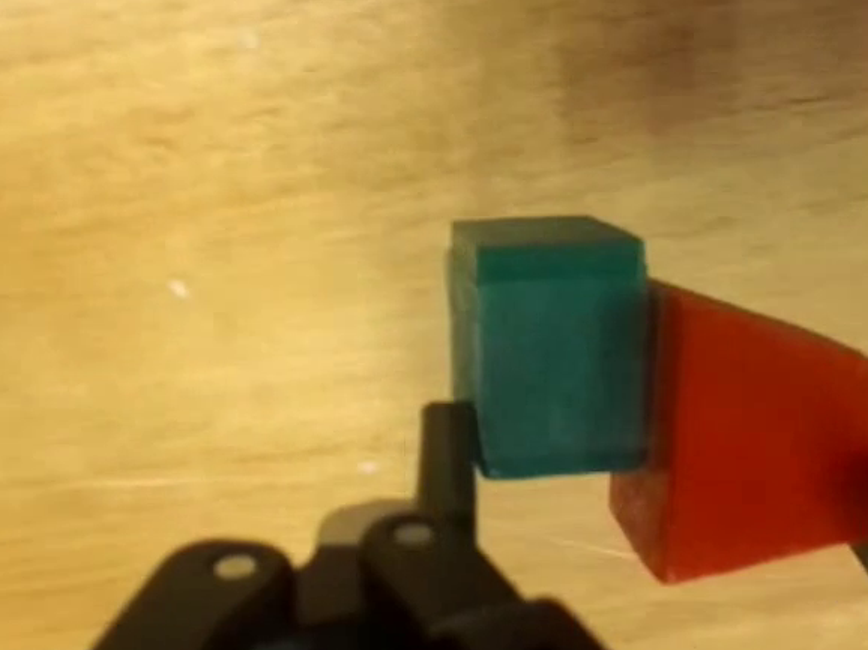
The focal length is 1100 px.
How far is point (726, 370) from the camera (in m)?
0.15
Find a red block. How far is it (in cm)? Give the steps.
Position in the image: (754, 490)
Endpoints: (730, 569), (783, 322)
Size in the image = sqrt((783 - 730)**2 + (569 - 322)**2) = 253 px
Actual size ~ 3.6 cm
Distance from the camera = focal length * actual size / size in the image = 1100 * 3.6 / 253 = 15.7 cm
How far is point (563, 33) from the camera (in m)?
0.27
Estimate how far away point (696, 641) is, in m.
0.37
